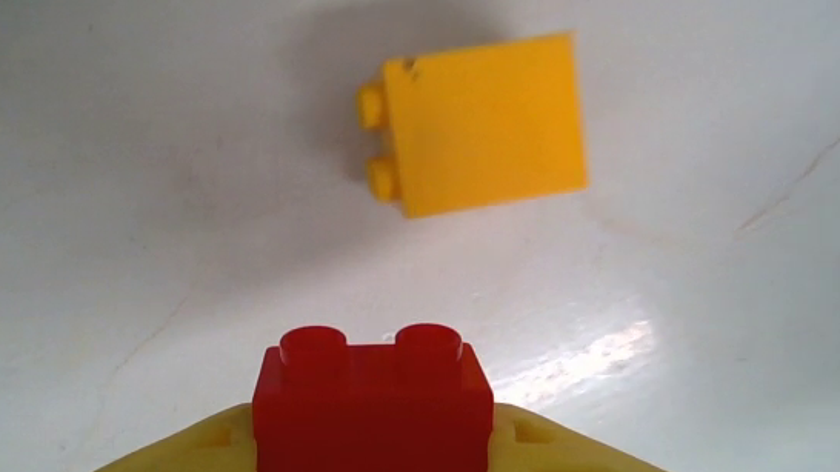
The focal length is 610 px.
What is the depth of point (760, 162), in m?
0.16
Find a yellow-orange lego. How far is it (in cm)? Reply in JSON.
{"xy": [479, 125], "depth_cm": 12.0}
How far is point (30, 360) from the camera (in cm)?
15.2
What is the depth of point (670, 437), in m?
0.17
